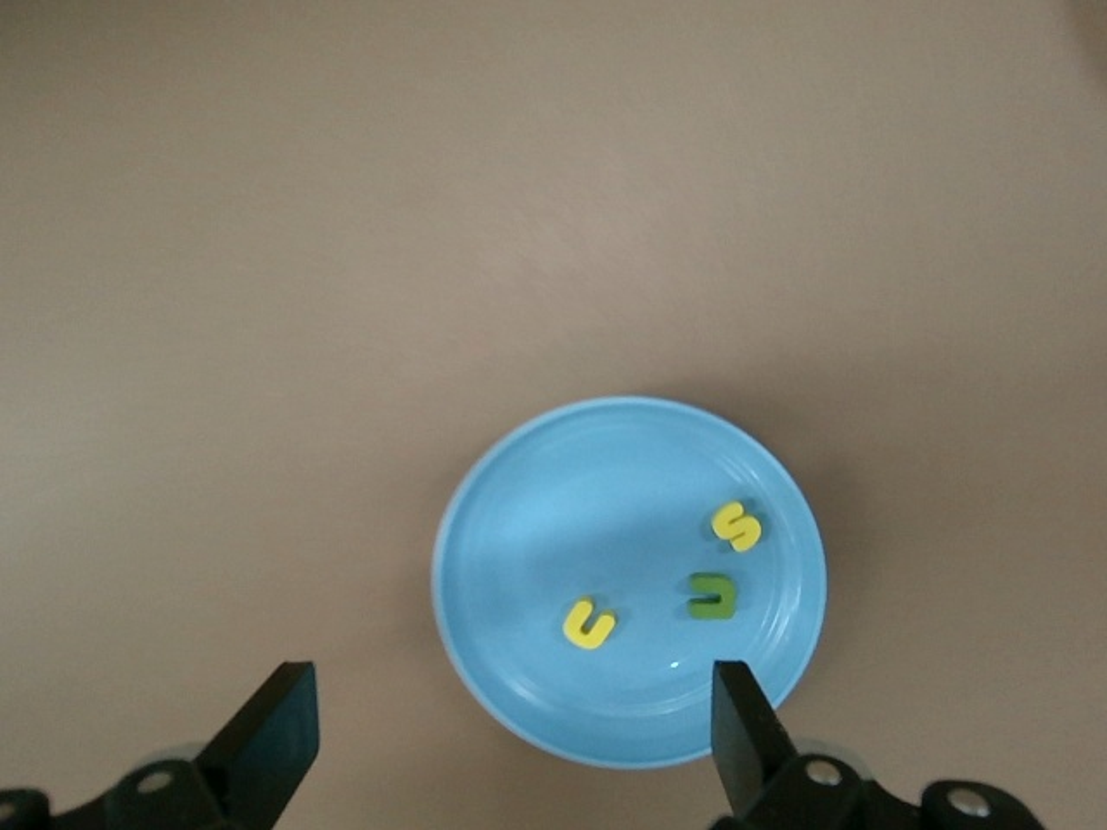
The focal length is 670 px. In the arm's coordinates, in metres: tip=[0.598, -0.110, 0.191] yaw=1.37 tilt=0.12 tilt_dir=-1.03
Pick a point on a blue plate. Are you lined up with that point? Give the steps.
Blue plate: at (588, 502)
Going straight down, the gripper lands at: (571, 480)
Offset right in the picture ≈ 0.009 m
Offset up in the picture ≈ -0.013 m
Picture right, in the arm's axes = (cos(yaw), sin(yaw)) = (cos(1.37), sin(1.37)) = (0.199, 0.980)
Picture up, in the arm's axes = (-sin(yaw), cos(yaw)) = (-0.980, 0.199)
Move = offset right · picture right + offset up · picture up = 0.009 · (0.199, 0.980) + (-0.013) · (-0.980, 0.199) = (0.015, 0.006) m
Goal = tip + move = (0.598, -0.110) + (0.015, 0.006) = (0.613, -0.104) m
Length of the move = √(0.015² + 0.006²) = 0.016 m
Lined up (within 0.02 m)? 0.016 < 0.02, so yes
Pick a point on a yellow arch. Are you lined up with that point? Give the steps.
Yellow arch: at (587, 632)
Going straight down, the gripper lands at: (571, 480)
Offset right in the picture ≈ 0.008 m
Offset up in the picture ≈ -0.082 m
Picture right, in the arm's axes = (cos(yaw), sin(yaw)) = (cos(1.37), sin(1.37)) = (0.199, 0.980)
Picture up, in the arm's axes = (-sin(yaw), cos(yaw)) = (-0.980, 0.199)
Move = offset right · picture right + offset up · picture up = 0.008 · (0.199, 0.980) + (-0.082) · (-0.980, 0.199) = (0.082, -0.008) m
Goal = tip + move = (0.598, -0.110) + (0.082, -0.008) = (0.680, -0.118) m
Length of the move = √(0.082² + (-0.008)²) = 0.082 m
Lined up (within 0.02 m)? 0.082 ≥ 0.02, so no
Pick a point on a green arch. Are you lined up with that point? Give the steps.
Green arch: at (710, 597)
Going straight down, the gripper lands at: (571, 480)
Offset right in the picture ≈ 0.073 m
Offset up in the picture ≈ -0.064 m
Picture right, in the arm's axes = (cos(yaw), sin(yaw)) = (cos(1.37), sin(1.37)) = (0.199, 0.980)
Picture up, in the arm's axes = (-sin(yaw), cos(yaw)) = (-0.980, 0.199)
Move = offset right · picture right + offset up · picture up = 0.073 · (0.199, 0.980) + (-0.064) · (-0.980, 0.199) = (0.077, 0.059) m
Goal = tip + move = (0.598, -0.110) + (0.077, 0.059) = (0.675, -0.051) m
Length of the move = √(0.077² + 0.059²) = 0.097 m
Lined up (within 0.02 m)? 0.097 ≥ 0.02, so no
